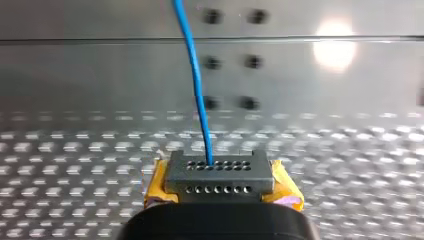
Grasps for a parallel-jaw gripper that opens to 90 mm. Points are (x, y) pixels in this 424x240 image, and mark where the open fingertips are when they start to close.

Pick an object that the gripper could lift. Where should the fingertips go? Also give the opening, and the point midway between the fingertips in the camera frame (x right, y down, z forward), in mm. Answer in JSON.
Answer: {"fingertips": [[173, 93], [223, 80]], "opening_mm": 30, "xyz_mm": [-9, -24, 176]}

